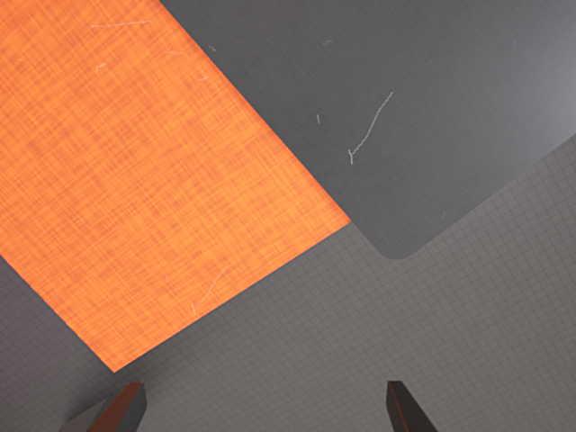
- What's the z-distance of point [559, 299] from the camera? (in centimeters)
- 117.7 centimeters.
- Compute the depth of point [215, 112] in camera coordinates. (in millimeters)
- 245 millimeters.
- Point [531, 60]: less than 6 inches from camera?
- Nope.
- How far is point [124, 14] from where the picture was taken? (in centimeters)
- 23.0 centimeters.
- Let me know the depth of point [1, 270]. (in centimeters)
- 120.6 centimeters.
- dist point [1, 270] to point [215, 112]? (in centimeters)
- 129.9 centimeters.
